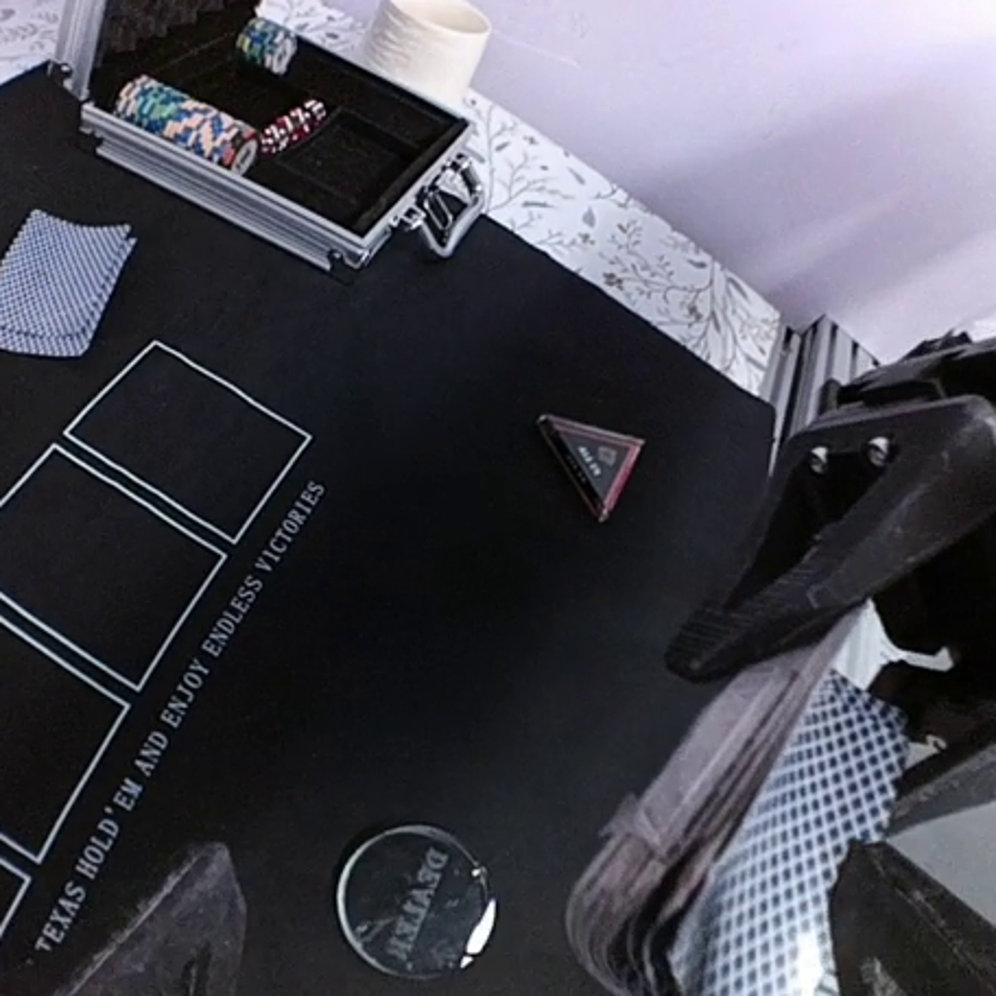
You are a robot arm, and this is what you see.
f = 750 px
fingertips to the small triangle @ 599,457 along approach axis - 0.33 meters
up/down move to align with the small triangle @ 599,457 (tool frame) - down 0.06 meters
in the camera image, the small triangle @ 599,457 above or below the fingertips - above
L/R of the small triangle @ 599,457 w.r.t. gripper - right
